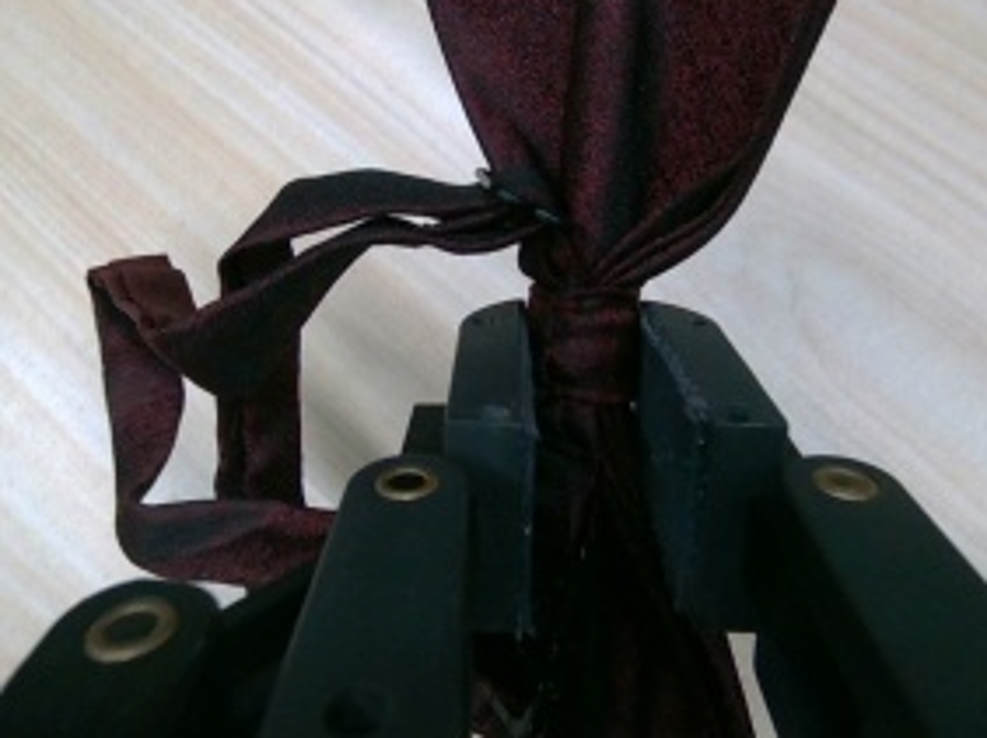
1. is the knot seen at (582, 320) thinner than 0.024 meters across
yes
